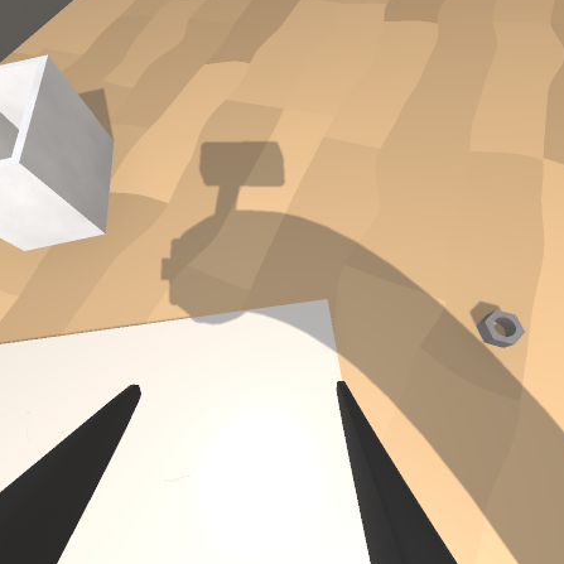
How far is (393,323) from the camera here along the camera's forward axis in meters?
0.179

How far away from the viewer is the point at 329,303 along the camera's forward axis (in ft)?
0.624

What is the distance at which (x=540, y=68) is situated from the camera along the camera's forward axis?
0.869 ft

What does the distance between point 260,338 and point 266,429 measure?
2.18 inches

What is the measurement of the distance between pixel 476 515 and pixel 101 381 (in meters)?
0.232

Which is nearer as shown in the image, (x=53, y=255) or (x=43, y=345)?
(x=43, y=345)

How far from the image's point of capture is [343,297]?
0.191 meters

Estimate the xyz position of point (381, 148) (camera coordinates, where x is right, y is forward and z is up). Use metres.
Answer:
(0.088, 0.246, 0.116)

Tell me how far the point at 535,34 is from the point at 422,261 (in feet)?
0.980

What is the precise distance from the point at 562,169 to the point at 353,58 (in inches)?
8.83

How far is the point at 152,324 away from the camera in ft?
0.647

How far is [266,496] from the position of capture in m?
0.145

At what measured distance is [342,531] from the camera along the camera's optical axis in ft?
0.440

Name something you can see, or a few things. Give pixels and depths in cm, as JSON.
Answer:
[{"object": "bin", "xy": [42, 165], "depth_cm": 19.2}, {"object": "nut", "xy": [507, 326], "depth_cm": 16.5}]

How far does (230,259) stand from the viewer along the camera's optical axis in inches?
8.47

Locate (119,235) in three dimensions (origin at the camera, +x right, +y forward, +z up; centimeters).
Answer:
(-13.6, 23.8, 3.8)

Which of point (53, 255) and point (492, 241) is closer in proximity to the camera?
point (492, 241)
